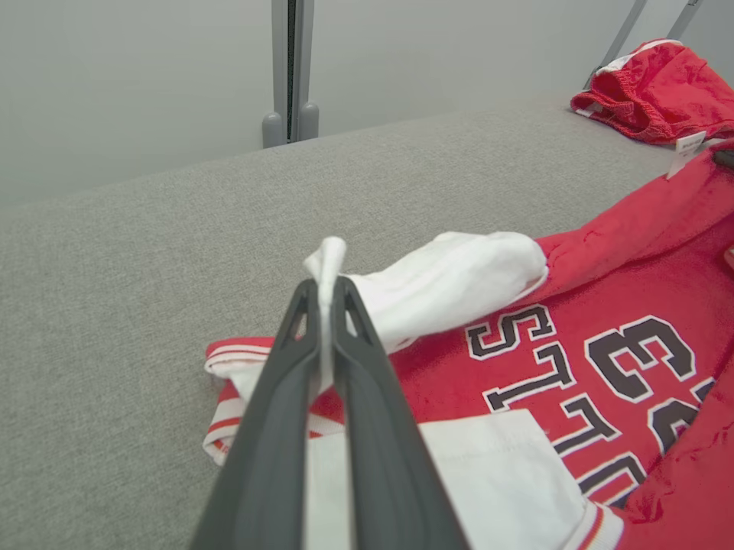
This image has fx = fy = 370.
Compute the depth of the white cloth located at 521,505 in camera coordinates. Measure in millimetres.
161 mm.
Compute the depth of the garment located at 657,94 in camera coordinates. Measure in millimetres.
452 mm.
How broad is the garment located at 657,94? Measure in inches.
7.3 in.
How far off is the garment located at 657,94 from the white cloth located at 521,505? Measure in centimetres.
54.3 cm.
